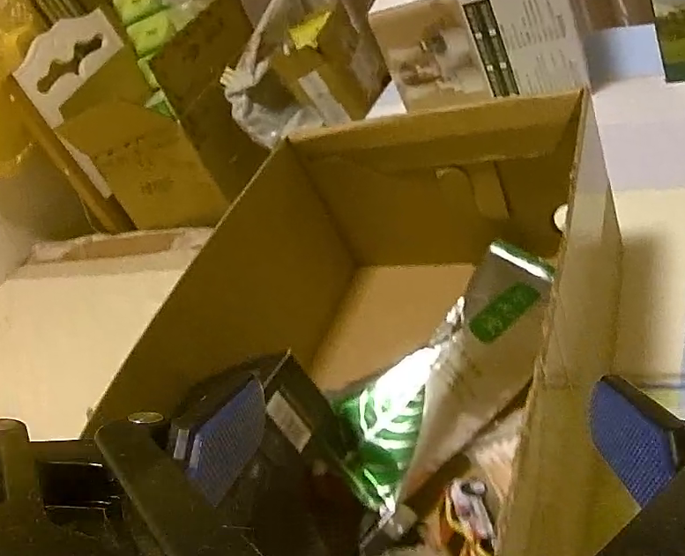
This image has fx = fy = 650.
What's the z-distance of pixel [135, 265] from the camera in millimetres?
The camera is separated from pixel [135, 265] by 1308mm.
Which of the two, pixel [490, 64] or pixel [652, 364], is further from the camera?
Between pixel [652, 364] and pixel [490, 64], the one that lies farther from the camera is pixel [490, 64].
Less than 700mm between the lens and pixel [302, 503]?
Yep
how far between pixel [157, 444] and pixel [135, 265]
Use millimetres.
The segment joining pixel [157, 444] and pixel [135, 265] has a length of 1280mm.
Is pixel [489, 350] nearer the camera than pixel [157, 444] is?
Nope
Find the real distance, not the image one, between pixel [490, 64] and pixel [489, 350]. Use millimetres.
The distance of pixel [490, 64] from pixel [489, 350] is about 323mm.
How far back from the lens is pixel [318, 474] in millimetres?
In camera coordinates, pixel [318, 474] has a depth of 320mm.
